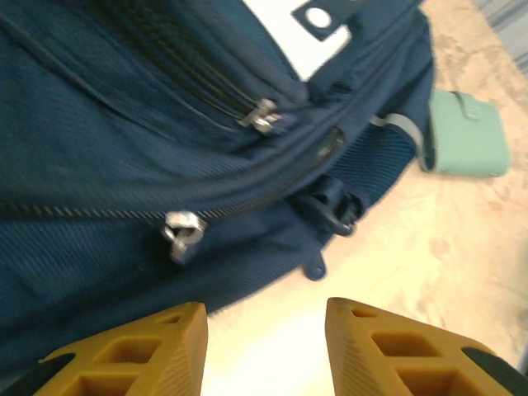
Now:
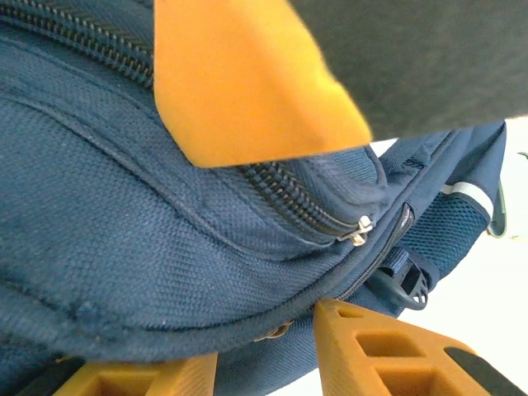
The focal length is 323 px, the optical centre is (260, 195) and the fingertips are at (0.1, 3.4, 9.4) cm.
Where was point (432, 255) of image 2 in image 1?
[363, 182]
